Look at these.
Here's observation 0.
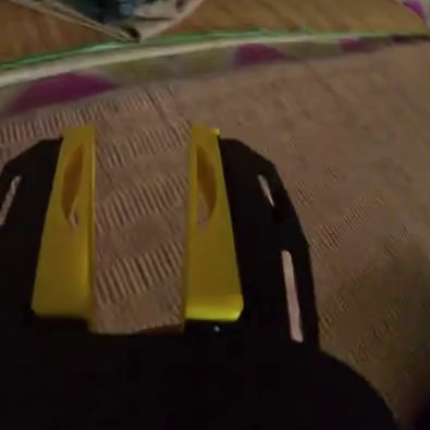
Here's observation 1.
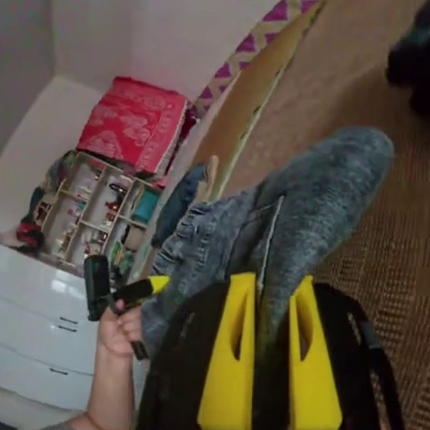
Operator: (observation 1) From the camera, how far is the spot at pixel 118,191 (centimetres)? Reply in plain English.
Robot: 306.8 centimetres.
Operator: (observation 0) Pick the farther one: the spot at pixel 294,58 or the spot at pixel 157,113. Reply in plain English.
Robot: Farther: the spot at pixel 294,58
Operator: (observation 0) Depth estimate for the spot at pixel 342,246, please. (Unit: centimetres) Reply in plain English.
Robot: Roughly 40.8 centimetres.
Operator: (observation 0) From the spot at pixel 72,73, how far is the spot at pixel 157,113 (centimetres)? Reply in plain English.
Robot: I get 14.6 centimetres.
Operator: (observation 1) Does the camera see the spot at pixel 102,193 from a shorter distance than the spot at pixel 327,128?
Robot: no
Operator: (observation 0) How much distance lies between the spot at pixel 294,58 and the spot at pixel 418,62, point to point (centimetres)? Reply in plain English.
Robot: About 62.9 centimetres.
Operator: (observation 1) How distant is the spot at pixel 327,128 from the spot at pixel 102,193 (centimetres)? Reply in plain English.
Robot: My estimate is 306.7 centimetres.
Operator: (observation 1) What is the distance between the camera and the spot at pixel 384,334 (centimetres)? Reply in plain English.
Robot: 15.4 centimetres or so.
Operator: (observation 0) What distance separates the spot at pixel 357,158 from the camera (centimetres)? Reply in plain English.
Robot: The spot at pixel 357,158 sits about 49.9 centimetres away.
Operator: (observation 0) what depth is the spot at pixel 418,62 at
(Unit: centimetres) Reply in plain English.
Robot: Roughly 86.3 centimetres.
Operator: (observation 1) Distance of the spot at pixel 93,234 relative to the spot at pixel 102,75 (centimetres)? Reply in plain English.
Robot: It comes to 195.7 centimetres.
